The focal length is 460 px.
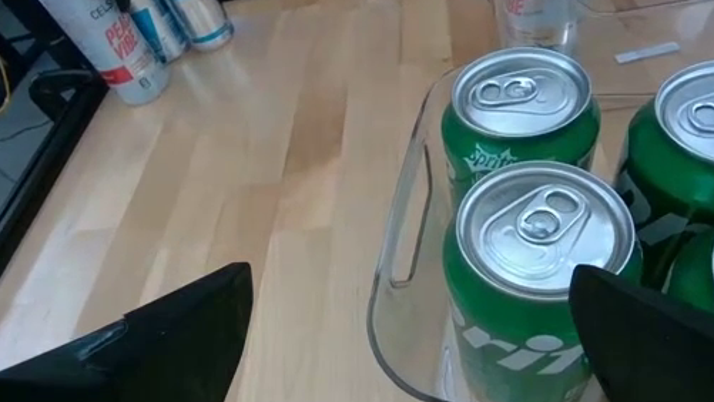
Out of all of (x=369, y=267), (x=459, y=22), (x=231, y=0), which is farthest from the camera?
(x=231, y=0)

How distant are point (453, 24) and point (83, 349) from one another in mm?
439

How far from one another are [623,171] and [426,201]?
0.492 feet

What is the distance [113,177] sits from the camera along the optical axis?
1.387 ft

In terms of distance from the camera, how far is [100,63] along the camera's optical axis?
44.8 centimetres

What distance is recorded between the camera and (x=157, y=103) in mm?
480

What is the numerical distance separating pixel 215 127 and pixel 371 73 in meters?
0.153

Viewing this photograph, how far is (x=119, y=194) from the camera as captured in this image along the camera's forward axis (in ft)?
1.335

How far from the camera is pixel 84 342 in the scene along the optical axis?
0.067 metres

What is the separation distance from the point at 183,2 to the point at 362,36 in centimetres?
19.0

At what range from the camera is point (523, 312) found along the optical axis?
14.1 cm

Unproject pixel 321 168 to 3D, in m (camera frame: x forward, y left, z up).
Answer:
(0.366, 0.028, 0.025)

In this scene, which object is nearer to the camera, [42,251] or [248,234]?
[248,234]

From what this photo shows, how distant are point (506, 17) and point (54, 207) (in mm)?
416

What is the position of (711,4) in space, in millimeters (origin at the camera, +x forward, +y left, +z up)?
(373, -287, 159)

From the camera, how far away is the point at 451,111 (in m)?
0.198

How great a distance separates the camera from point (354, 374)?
262 millimetres

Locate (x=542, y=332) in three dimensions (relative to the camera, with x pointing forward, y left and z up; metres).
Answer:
(0.143, -0.058, -0.041)

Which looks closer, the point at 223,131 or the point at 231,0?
the point at 223,131

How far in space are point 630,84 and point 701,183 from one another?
0.732 feet

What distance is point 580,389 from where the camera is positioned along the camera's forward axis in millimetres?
196

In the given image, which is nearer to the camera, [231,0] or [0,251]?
[0,251]

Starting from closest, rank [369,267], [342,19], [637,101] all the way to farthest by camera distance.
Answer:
[369,267], [637,101], [342,19]
